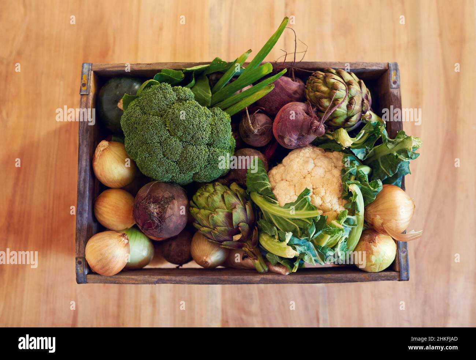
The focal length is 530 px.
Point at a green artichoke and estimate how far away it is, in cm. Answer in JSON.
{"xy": [227, 219], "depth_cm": 83.1}
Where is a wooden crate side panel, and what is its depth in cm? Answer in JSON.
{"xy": [240, 277], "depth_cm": 83.4}
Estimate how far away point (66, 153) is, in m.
1.011
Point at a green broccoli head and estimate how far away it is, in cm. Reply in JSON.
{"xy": [176, 135], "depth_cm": 80.9}
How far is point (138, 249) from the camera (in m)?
0.883
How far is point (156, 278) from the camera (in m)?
0.838
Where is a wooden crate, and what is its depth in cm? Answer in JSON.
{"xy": [90, 188], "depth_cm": 86.2}
